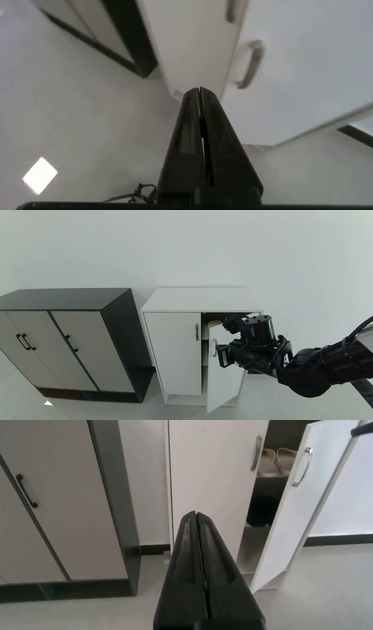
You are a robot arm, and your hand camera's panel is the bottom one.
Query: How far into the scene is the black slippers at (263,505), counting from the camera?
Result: Roughly 33.5 inches from the viewpoint.
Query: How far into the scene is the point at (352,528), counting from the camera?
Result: Roughly 45.7 inches from the viewpoint.
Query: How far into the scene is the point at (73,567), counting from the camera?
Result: Roughly 30.3 inches from the viewpoint.
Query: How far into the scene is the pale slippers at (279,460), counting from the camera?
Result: Roughly 28.9 inches from the viewpoint.
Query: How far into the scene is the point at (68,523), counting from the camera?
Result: Roughly 25.5 inches from the viewpoint.
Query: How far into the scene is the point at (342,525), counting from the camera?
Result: Roughly 44.9 inches from the viewpoint.
